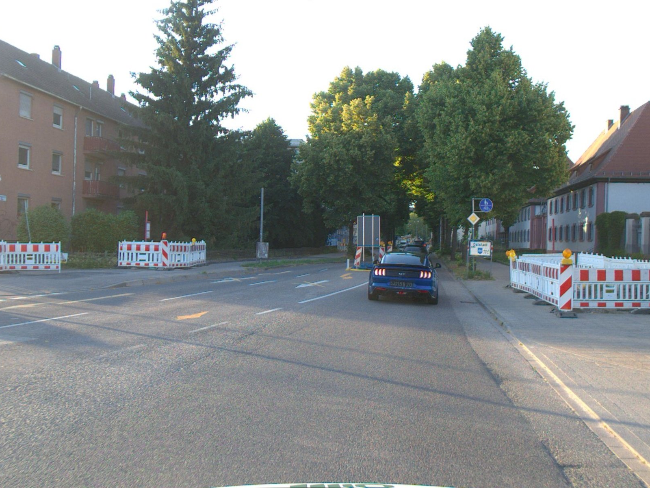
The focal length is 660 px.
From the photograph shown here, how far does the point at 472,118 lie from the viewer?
30390 mm

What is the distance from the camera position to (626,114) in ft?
217

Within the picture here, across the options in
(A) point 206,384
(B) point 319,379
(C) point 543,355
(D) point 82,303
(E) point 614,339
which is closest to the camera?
(A) point 206,384

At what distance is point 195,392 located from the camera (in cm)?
671

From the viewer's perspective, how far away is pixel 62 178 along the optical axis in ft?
133

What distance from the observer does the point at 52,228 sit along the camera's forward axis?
1297 inches

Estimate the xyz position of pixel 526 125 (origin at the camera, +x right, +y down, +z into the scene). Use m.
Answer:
(9.01, -5.04, 29.60)

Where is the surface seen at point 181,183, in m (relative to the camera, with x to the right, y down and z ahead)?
(-8.44, -3.41, 38.44)

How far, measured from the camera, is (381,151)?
178 ft

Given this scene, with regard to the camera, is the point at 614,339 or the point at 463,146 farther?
the point at 463,146

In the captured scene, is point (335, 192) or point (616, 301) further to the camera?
point (335, 192)

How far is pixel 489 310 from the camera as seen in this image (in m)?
17.0

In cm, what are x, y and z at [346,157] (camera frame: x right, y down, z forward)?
(169, -647, 5162)

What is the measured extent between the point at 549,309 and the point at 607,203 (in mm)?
45232

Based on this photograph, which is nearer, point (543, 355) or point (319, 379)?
point (319, 379)

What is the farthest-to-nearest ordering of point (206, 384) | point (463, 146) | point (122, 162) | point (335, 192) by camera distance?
point (335, 192) > point (122, 162) > point (463, 146) > point (206, 384)

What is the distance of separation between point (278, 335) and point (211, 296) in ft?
22.3

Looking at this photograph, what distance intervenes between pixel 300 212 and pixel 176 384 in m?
58.8

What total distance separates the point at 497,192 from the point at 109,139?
29.0 meters

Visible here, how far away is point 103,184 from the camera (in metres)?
43.7

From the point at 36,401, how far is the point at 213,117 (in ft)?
123

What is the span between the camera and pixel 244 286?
68.1ft

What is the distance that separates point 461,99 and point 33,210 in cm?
2473
